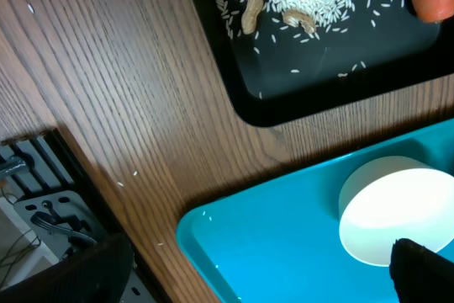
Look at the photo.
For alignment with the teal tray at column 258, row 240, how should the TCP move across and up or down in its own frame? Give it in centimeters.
left: 0.4 centimeters and down: 16.7 centimeters
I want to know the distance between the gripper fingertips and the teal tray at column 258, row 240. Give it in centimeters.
about 24.4 centimeters
